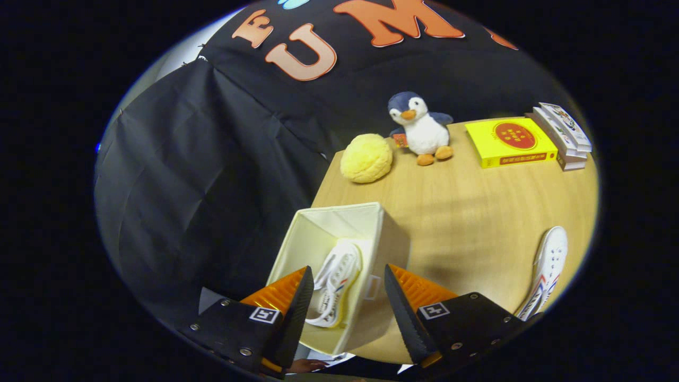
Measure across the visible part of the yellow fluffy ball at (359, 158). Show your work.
Physical size ≈ 14.3 cm
Edge pixels: (341, 158), (393, 158)
Size in the image = 393 − 341 = 52 px
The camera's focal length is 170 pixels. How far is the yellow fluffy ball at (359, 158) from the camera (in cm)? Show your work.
Distance = focal length × physical size ÷ size in the image = 170 × 14.3 ÷ 52 = 46.8 cm
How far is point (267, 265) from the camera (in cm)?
85.4
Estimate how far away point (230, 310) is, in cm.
5.7
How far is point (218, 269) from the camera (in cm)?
63.2
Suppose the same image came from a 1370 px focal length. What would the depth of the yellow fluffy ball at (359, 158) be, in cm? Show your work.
Distance = focal length × physical size ÷ size in the image = 1370 × 14.3 ÷ 52 = 376.8 cm
